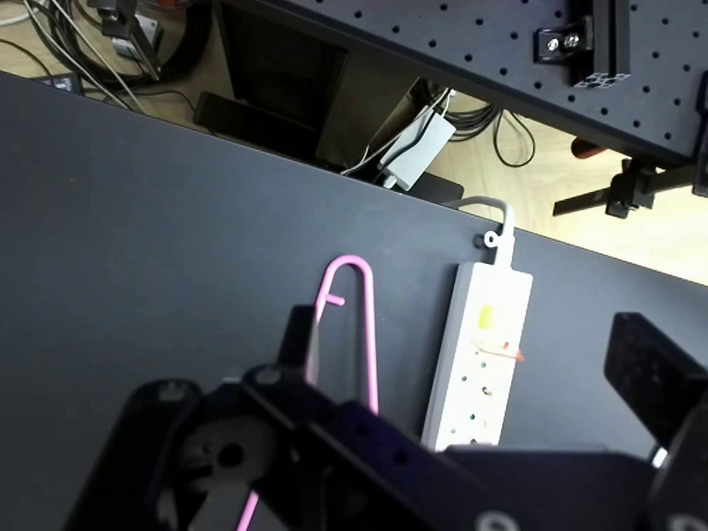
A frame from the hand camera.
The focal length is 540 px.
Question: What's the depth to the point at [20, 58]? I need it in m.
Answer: 1.334 m

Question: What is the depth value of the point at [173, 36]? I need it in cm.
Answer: 128.8 cm

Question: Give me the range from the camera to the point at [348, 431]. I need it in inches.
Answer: 3.6 in

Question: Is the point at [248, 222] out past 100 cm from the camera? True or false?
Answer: false

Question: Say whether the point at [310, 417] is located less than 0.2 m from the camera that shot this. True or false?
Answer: true

